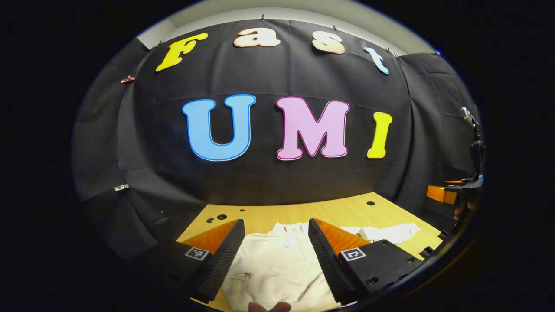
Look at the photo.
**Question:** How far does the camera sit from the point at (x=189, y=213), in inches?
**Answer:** approx. 26.0 in

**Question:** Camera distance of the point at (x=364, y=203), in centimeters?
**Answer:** approx. 65.2 cm

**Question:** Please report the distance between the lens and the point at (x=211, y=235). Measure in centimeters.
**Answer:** approx. 10.1 cm

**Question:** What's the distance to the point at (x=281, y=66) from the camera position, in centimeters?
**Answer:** approx. 49.9 cm

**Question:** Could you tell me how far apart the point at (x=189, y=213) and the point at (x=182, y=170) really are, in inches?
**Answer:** approx. 12.6 in

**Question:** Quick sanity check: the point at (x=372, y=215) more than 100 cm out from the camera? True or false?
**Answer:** false

